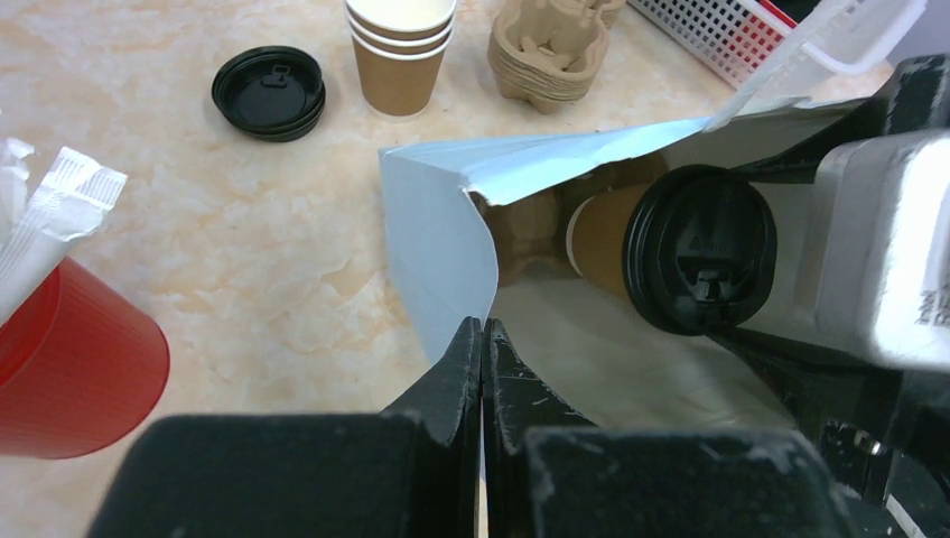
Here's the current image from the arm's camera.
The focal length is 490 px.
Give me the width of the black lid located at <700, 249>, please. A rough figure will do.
About 7 centimetres
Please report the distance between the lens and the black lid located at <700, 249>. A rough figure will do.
About 24 centimetres
